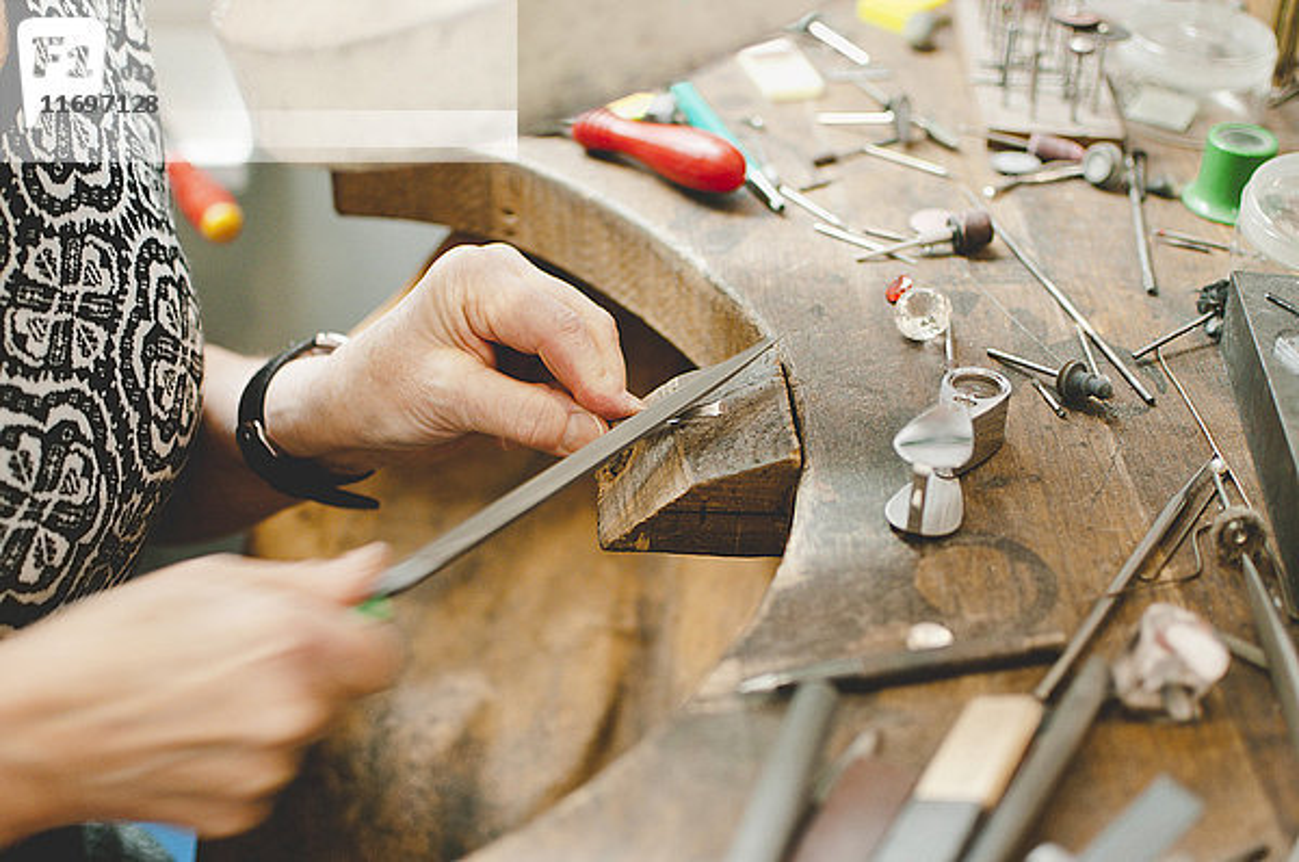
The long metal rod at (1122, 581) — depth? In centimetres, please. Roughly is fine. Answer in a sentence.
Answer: It's about 56 cm away.
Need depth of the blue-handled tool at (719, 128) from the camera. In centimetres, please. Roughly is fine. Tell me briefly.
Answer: 79 cm, roughly.
